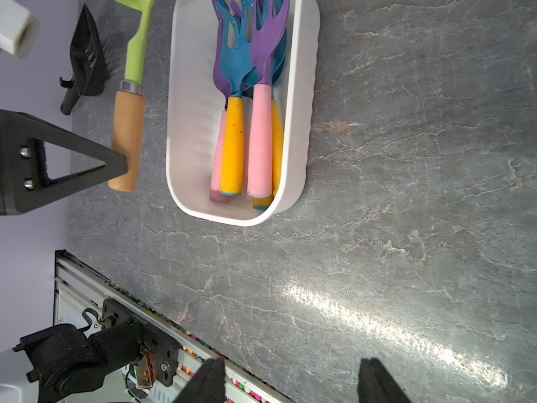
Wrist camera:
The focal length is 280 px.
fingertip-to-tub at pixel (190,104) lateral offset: 11.9 cm left
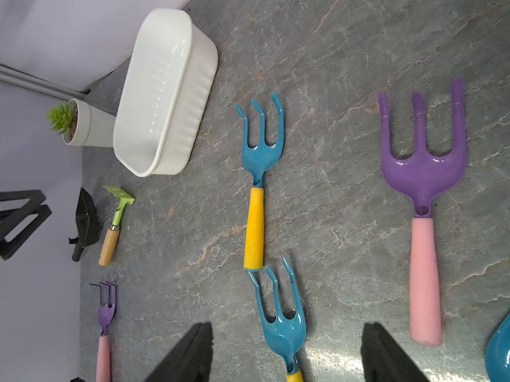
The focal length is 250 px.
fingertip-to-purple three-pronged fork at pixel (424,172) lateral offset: 12.9 cm right
